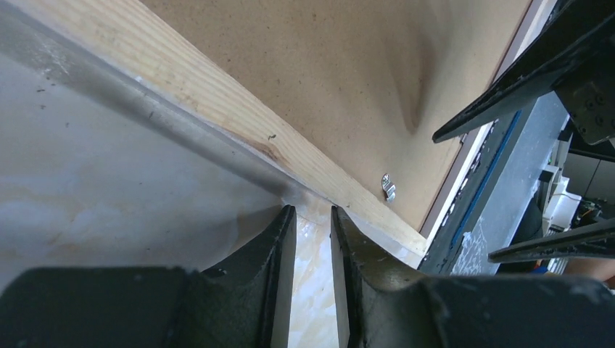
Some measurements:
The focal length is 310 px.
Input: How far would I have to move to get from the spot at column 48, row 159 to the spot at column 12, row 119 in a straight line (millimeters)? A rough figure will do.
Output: about 12 millimeters
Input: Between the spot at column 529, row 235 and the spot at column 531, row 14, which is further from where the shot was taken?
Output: the spot at column 529, row 235
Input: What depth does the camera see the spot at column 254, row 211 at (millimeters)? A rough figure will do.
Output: about 136 millimeters
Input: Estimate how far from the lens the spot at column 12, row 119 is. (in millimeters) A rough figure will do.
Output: about 72 millimeters
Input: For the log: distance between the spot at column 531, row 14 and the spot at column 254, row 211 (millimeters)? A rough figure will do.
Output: about 314 millimeters
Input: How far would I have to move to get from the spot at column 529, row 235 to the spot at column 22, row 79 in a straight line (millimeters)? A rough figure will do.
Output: about 1116 millimeters
